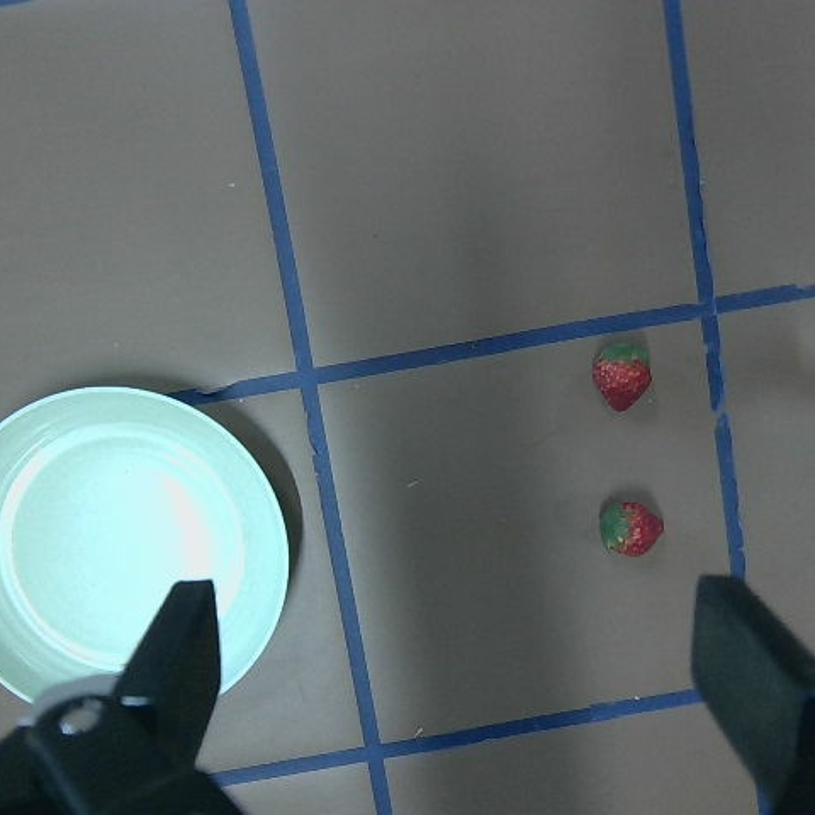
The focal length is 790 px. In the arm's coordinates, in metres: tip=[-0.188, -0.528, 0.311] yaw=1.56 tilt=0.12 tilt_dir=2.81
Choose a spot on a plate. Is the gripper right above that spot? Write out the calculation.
Plate: pixel (102, 496)
Going straight down, the gripper lands at: (410, 424)
Error right in the picture ~ -0.174 m
Error up in the picture ~ -0.038 m
Picture right, in the arm's axes = (cos(yaw), sin(yaw)) = (cos(1.56), sin(1.56)) = (0.011, 1.000)
Picture up, in the arm's axes = (-sin(yaw), cos(yaw)) = (-1.000, 0.011)
Move = error right * picture right + error up * picture up = -0.174 * (0.011, 1.000) + (-0.038) * (-1.000, 0.011) = (0.036, -0.174) m
Target = tip + move = (-0.188, -0.528) + (0.036, -0.174) = (-0.152, -0.702) m
Length of the move = sqrt(0.036**2 + (-0.174)**2) = 0.178 m
Lined up (within 0.02 m)? 0.178 >= 0.02, so no
